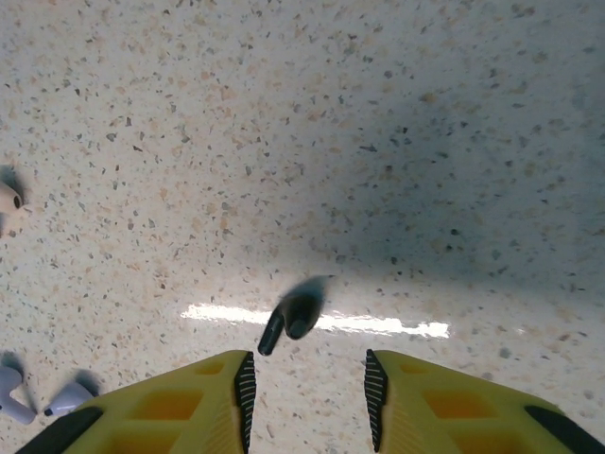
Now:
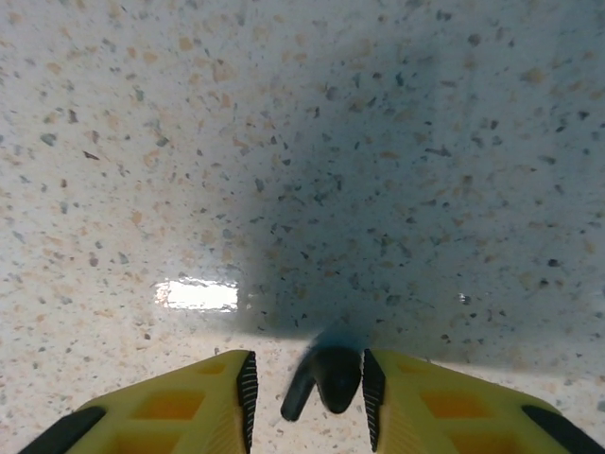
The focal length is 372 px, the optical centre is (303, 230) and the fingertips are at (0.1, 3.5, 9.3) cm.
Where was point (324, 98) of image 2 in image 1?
[292, 111]
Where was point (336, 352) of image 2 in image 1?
[299, 299]
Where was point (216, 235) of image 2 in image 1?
[217, 207]
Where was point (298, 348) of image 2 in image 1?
[272, 298]
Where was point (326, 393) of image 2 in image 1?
[287, 327]
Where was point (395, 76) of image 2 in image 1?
[338, 97]
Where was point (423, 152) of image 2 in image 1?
[358, 149]
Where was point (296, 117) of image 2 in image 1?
[273, 124]
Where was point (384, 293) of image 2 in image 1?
[334, 253]
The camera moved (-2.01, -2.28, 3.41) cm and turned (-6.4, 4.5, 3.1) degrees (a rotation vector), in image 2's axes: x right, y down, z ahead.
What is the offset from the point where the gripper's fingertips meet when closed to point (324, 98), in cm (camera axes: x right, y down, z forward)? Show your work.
Same point in image 1: (292, 111)
Lens distortion: small
Corrected for the turn = (292, 111) rotated by (6.4, -4.5, -3.1) degrees = (254, 64)
Parallax in x = 254 - 324 = -70 px
Pixels from centre = 254 - 303 = -49 px
Depth = (focal length * move right - pixels from centre * move ahead) / parallax = (372 * (-2.01) - (-49) * 3.41) / (-70) = (-747.72 - (-167.09)) / (-70) = -580.63 / (-70) = 8.3 cm
Right of the camera = (x - centre x) * depth / focal length = (324 - 303) * 8.3 / 372 = 0.5 cm
Down from the camera = (y - centre y) * depth / focal length = (98 - 230) * 8.3 / 372 = -2.9 cm
From the fingertips = (right, down, depth) - fingertips = (0.5, -2.9, 8.3) - (0.1, 3.5, 9.3) = (0.4, -6.4, -1.0) cm
Between the fingers? no
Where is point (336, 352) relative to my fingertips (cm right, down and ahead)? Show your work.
Same point in image 1: (299, 299)
Lens distortion: small
Corrected for the turn = (299, 299) rotated by (6.4, -4.5, -3.1) degrees = (273, 258)
Parallax in y = 258 - 352 = -94 px
Pixels from centre = 258 - 230 = 28 px
Depth = (focal length * move down - pixels from centre * move ahead) / parallax = (372 * (-2.28) - 28 * 3.41) / (-94) = (-848.16 - 95.48) / (-94) = -943.64 / (-94) = 10.0 cm
Right of the camera = (x - centre x) * depth / focal length = (336 - 303) * 10.0 / 372 = 0.9 cm
Down from the camera = (y - centre y) * depth / focal length = (352 - 230) * 10.0 / 372 = 3.3 cm
From the fingertips = (right, down, depth) - fingertips = (0.9, 3.3, 10.0) - (0.1, 3.5, 9.3) = (0.8, -0.2, 0.7) cm
Between the fingers? maybe
